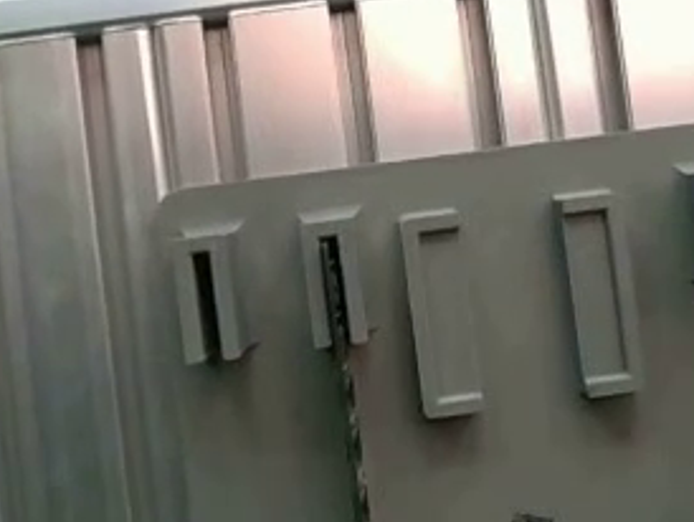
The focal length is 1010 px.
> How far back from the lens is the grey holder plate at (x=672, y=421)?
The grey holder plate at (x=672, y=421) is at a depth of 12.1 in.
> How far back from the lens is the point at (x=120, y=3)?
The point at (x=120, y=3) is at a depth of 12.0 in.
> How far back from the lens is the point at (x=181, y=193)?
The point at (x=181, y=193) is at a depth of 12.0 in.
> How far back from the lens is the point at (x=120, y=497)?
The point at (x=120, y=497) is at a depth of 12.4 in.
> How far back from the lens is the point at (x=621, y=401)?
The point at (x=621, y=401) is at a depth of 12.1 in.
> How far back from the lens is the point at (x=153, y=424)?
The point at (x=153, y=424) is at a depth of 12.4 in.
